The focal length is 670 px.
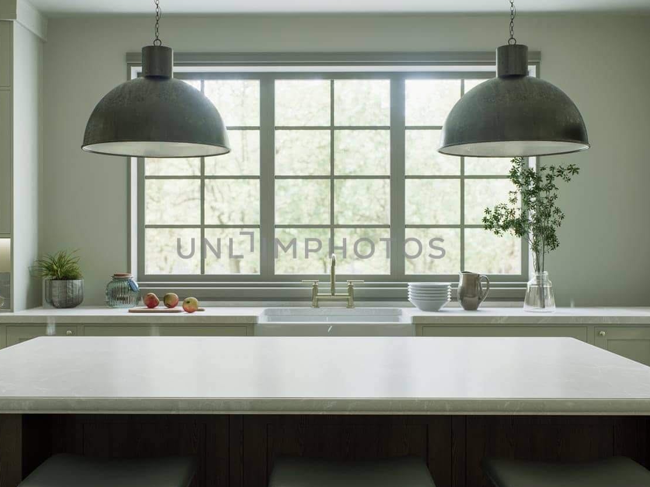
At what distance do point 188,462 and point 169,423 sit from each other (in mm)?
284

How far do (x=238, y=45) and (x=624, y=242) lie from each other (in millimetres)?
2790

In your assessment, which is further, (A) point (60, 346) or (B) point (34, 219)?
(B) point (34, 219)

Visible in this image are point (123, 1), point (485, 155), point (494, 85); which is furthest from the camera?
point (123, 1)

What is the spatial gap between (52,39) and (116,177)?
98 cm

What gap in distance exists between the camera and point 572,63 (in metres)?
4.34

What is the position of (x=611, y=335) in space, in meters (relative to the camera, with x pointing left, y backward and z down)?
(-1.60, -3.79, 0.52)

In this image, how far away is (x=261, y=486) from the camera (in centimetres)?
215

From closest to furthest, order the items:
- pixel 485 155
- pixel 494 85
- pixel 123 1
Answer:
pixel 494 85 < pixel 485 155 < pixel 123 1

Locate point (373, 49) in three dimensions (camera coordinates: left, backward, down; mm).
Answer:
(-311, -4345, -1252)

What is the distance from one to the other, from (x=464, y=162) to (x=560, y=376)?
8.64 ft

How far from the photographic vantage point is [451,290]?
441 centimetres

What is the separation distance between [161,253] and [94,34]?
1.49 metres

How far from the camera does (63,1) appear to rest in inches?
159

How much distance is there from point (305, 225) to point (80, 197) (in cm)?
148

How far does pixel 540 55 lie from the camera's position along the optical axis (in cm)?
431

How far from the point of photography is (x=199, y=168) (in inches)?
177

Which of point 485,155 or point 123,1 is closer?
point 485,155

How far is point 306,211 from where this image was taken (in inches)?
178

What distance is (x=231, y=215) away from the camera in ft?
14.8

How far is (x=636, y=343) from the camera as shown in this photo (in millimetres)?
3782

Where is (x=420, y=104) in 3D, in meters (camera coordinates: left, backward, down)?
(-0.64, -4.53, -0.93)
